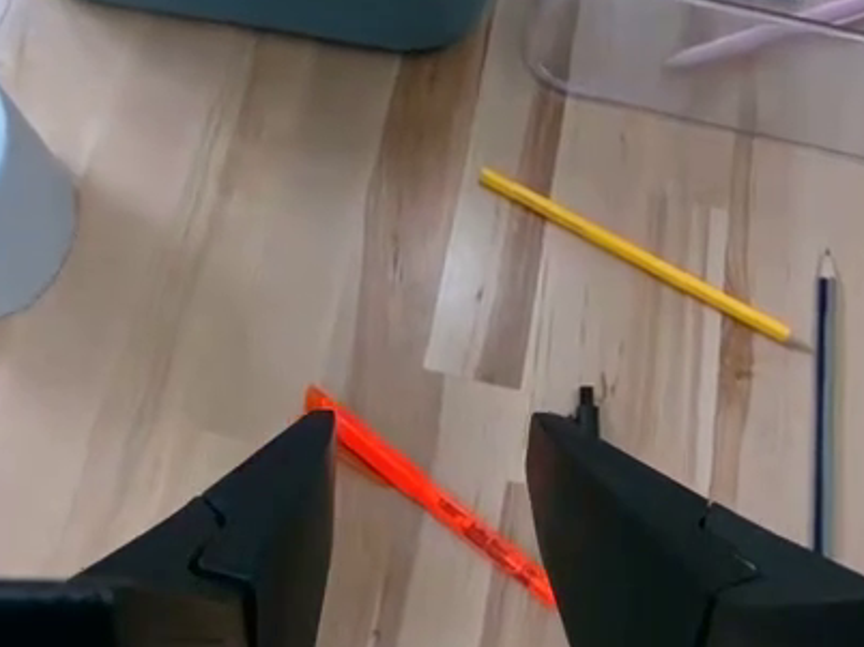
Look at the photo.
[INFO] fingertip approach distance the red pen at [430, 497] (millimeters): 154
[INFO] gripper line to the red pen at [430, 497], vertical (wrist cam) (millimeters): down: 112
